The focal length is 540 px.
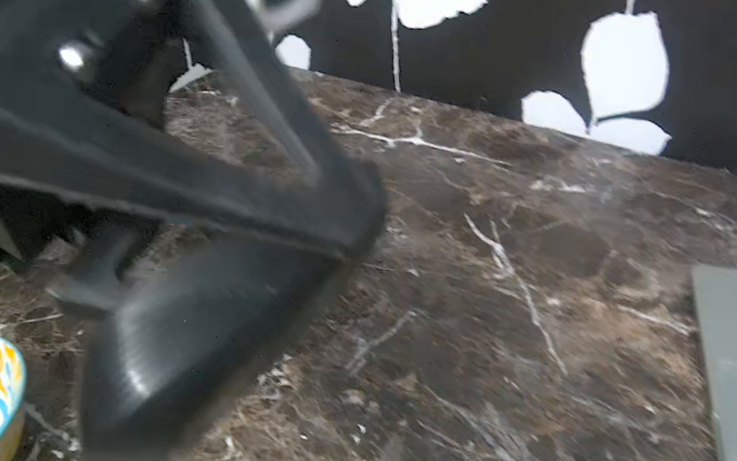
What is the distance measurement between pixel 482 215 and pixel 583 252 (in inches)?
3.29

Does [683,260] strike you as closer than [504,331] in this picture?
No

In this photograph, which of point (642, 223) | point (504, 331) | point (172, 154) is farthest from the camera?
point (642, 223)

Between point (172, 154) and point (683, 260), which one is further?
point (683, 260)

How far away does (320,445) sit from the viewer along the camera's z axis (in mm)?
315

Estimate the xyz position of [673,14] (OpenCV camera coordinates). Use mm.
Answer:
(247, -165, 511)

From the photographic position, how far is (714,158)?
0.544m

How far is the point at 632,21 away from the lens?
0.530 metres

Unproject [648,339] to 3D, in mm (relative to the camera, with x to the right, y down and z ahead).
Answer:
(177, 68, 378)

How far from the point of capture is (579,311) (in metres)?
0.399

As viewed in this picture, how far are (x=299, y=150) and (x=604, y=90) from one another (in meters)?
0.527

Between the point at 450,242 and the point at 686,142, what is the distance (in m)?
0.252

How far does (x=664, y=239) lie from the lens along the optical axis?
456mm

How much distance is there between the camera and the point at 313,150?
0.355 feet

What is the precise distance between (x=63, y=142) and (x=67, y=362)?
0.332 meters

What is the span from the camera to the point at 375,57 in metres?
0.697

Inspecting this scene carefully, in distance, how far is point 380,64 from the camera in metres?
0.696

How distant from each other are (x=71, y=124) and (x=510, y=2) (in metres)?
0.554

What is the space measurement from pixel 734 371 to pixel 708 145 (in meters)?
0.256

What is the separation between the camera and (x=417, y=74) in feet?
2.209

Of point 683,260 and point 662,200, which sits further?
point 662,200

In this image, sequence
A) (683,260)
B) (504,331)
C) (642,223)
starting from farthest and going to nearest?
(642,223) → (683,260) → (504,331)

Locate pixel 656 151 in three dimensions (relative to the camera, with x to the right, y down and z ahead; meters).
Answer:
(0.265, -0.066, 0.567)
